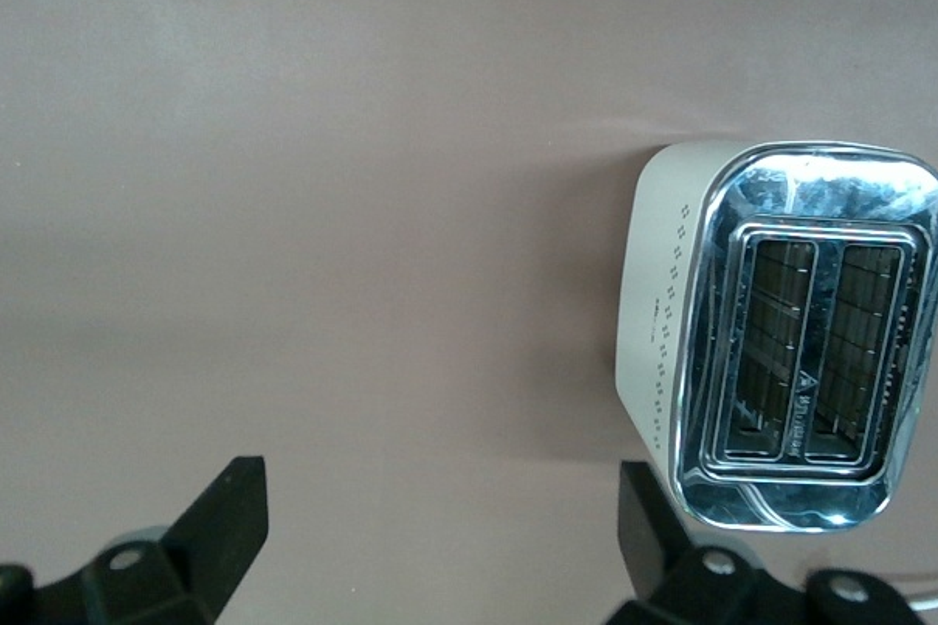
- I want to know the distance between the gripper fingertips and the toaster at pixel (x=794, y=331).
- Roughly 28.1 centimeters.
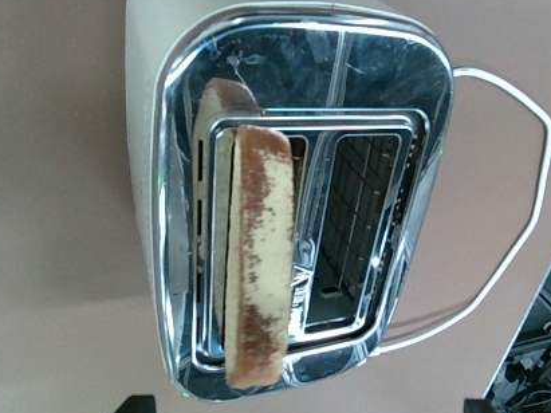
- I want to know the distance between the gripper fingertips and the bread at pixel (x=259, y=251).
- Roughly 5.6 centimeters.
